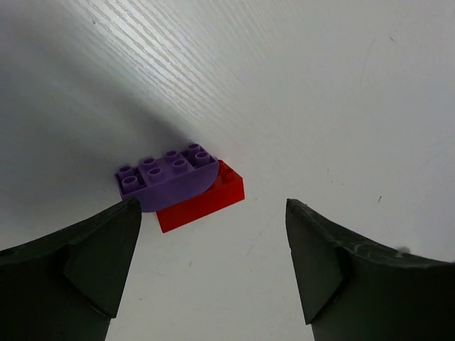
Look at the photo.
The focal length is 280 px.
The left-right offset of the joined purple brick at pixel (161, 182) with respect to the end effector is 3cm to the left.
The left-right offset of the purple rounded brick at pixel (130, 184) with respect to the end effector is 5cm to the left.
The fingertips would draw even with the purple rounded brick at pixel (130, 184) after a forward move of 2cm.
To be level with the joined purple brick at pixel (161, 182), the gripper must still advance 2cm.
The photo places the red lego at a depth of 20cm.
